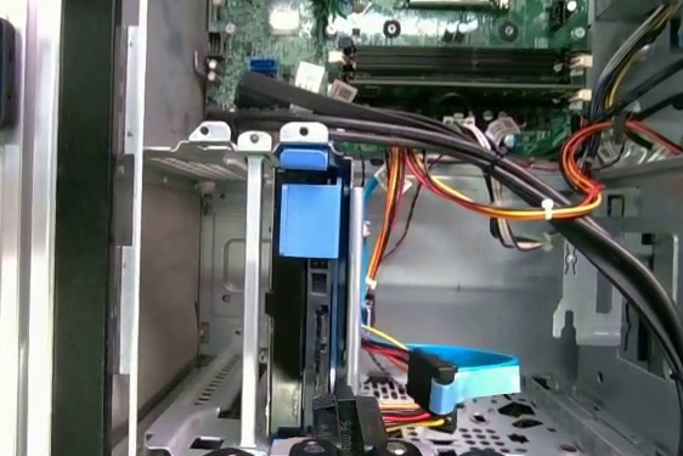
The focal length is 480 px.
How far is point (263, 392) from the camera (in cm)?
18.0
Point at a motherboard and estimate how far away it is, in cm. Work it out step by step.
Location: (440, 23)
Endpoints: (209, 41), (590, 41)
Size in the image = 590 − 209 = 381 px
Physical size ≈ 24.2 cm
Depth = focal length × physical size ÷ size in the image = 480 × 24.2 ÷ 381 = 30.5 cm
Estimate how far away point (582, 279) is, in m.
0.26
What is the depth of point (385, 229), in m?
0.26
